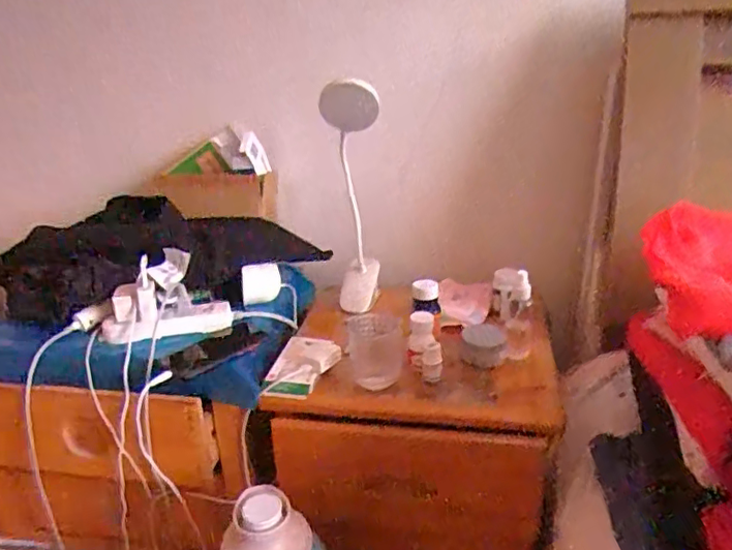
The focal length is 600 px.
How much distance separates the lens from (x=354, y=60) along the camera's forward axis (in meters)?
0.881

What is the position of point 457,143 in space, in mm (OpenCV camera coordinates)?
(187, -270, 1220)

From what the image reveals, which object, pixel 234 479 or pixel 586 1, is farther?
pixel 586 1

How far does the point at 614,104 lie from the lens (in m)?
0.897

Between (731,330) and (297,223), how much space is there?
3.384 ft

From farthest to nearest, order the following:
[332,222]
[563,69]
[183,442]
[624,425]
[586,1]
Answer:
[332,222]
[563,69]
[586,1]
[183,442]
[624,425]

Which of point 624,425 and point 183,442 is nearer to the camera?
point 624,425

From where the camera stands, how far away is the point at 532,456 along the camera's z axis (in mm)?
812

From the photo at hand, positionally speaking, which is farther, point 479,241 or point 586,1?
point 479,241

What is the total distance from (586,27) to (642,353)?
739 mm

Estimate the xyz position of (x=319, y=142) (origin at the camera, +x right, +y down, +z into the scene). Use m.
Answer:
(-0.087, -0.250, 1.122)

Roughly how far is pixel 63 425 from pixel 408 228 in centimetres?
77.9

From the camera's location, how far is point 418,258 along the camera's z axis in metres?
1.413

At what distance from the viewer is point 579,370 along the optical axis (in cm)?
98.2

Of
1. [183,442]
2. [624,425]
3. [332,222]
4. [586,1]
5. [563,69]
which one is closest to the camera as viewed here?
[624,425]

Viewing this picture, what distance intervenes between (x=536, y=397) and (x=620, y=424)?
11.9 cm

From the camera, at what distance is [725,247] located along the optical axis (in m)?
0.575

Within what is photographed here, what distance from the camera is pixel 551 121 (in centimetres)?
129.7

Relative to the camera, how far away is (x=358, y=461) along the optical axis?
2.709ft

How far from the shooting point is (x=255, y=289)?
3.326 ft

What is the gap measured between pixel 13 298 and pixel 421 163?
2.616ft

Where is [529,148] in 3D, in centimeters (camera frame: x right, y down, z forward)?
(36.1, -27.9, 131.0)

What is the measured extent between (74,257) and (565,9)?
988mm
